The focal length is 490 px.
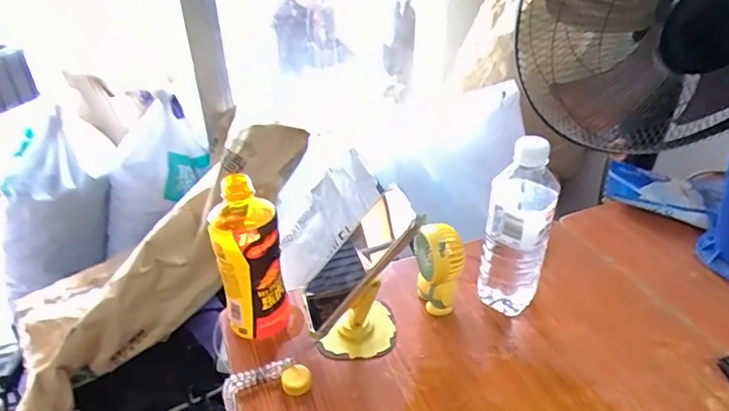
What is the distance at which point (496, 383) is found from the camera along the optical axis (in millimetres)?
506

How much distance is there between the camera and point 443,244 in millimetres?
524

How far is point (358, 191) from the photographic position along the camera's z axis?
957 millimetres

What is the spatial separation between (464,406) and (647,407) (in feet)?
0.590

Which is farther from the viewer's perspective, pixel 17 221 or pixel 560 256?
pixel 17 221

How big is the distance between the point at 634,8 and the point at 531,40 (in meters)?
0.130

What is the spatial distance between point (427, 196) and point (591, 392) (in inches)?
26.05

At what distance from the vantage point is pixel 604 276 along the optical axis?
635 mm

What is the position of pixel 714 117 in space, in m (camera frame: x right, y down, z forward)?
(0.539, -0.135, 0.755)

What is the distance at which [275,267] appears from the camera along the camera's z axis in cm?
52.9

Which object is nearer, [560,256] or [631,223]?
[560,256]

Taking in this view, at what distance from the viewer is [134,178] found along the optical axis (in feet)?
3.856

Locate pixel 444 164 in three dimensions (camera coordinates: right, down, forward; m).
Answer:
(0.177, -0.091, 1.084)

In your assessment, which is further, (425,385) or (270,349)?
(270,349)

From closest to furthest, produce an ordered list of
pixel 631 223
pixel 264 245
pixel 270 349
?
pixel 264 245, pixel 270 349, pixel 631 223

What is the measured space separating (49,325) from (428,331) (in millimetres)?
755

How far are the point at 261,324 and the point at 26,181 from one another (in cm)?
93.9

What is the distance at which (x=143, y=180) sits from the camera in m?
1.181

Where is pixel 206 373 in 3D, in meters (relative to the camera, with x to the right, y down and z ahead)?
(-0.296, 0.315, 0.922)

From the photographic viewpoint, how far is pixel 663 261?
66.4 cm

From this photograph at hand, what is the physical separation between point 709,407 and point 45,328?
1.032 meters

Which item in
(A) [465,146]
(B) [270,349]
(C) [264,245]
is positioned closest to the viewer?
(C) [264,245]

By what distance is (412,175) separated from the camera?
1.061 m
